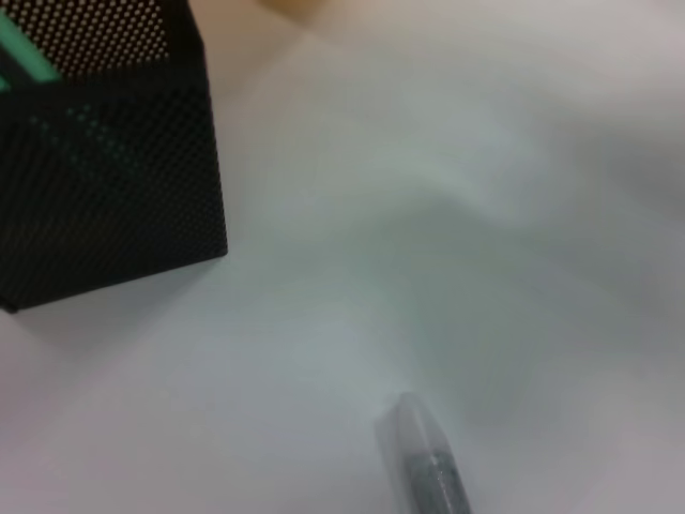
[request] Compute the depth of the surface at (331,354) in camera coordinates. (Unit: centimeters) Digits only.
[reply] 20.9
[request] Compute the depth of the surface at (39,203) in camera coordinates. (Unit: centimeters) Digits only.
[reply] 14.9
[request] Compute the depth of the surface at (317,382) in camera coordinates. (Unit: centimeters) Digits only.
[reply] 20.5
[request] Compute the depth of the surface at (88,200) in camera coordinates. (Unit: centimeters) Digits only.
[reply] 15.5
[request] Compute the depth of the surface at (63,43) in camera coordinates. (Unit: centimeters) Digits only.
[reply] 20.0
